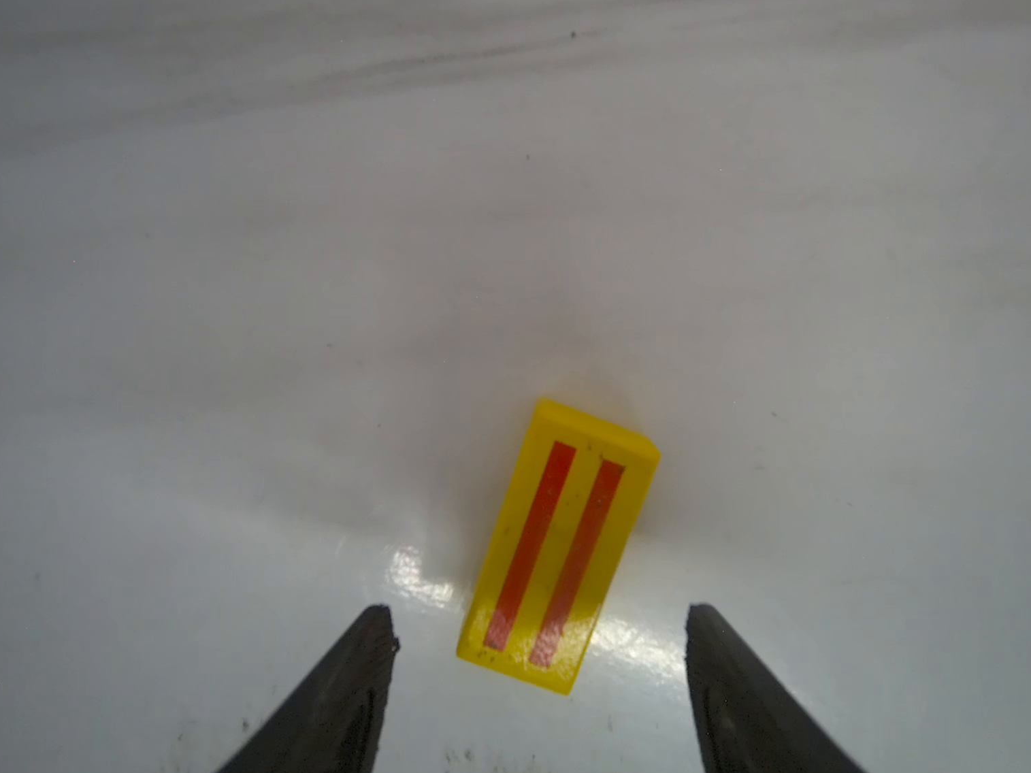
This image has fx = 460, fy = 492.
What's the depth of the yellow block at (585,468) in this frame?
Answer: The yellow block at (585,468) sits about 9.7 centimeters away.
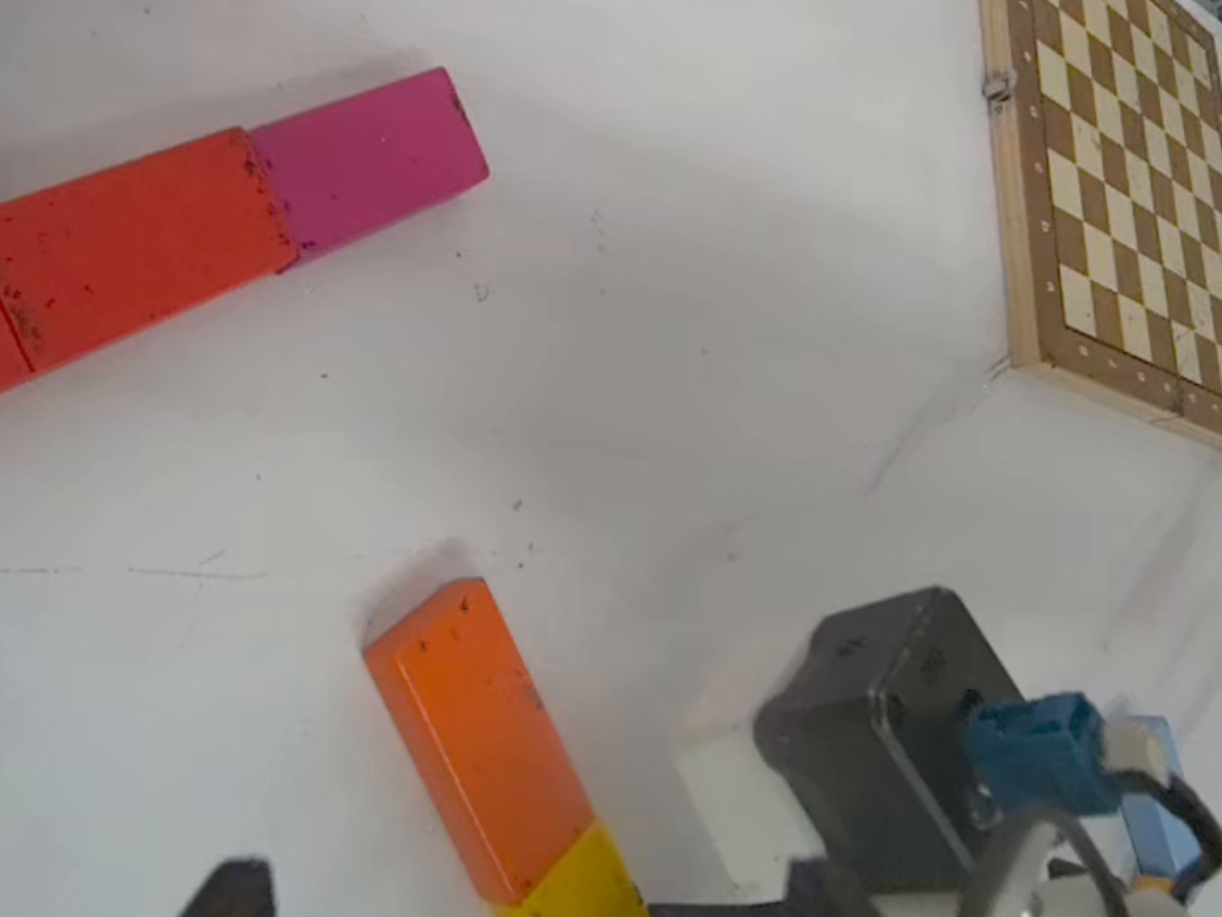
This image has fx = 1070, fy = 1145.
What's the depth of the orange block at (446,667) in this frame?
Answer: The orange block at (446,667) sits about 23.1 centimeters away.
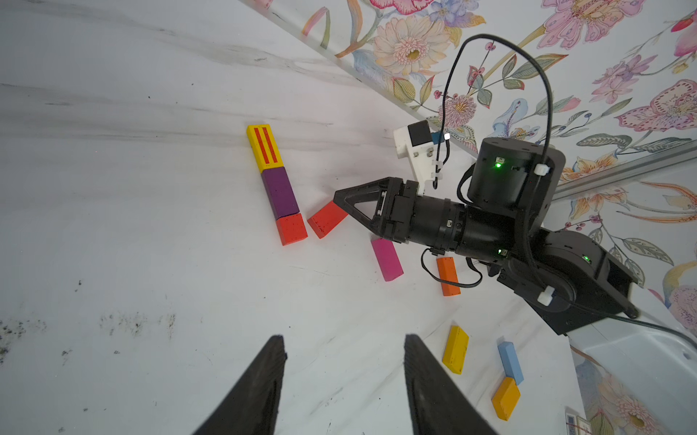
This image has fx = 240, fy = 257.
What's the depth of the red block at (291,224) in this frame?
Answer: The red block at (291,224) sits about 29.6 centimeters away.
